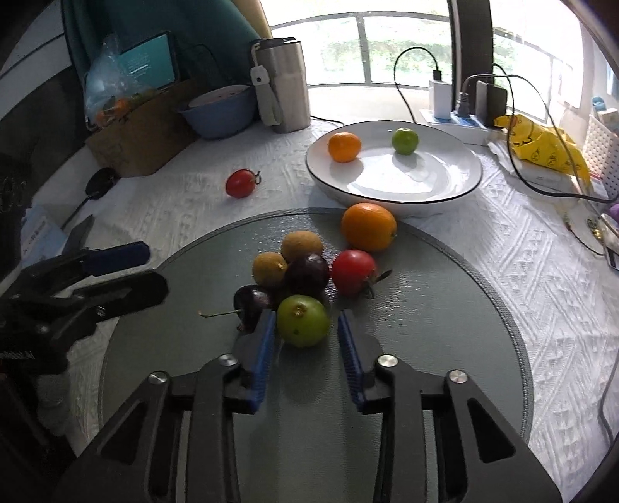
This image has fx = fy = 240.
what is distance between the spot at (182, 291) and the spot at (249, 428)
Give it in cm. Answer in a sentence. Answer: The 3D distance between the spot at (182, 291) and the spot at (249, 428) comes to 12.0 cm.
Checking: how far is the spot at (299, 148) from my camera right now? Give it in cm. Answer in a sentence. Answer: The spot at (299, 148) lies at roughly 30.5 cm from the camera.
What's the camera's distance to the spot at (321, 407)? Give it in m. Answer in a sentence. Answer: From where the picture was taken, the spot at (321, 407) is about 0.105 m away.
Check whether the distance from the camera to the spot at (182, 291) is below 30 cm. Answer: Yes
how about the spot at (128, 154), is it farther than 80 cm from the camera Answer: No
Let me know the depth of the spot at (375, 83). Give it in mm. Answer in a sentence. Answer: Measured from the camera, the spot at (375, 83) is 1420 mm away.
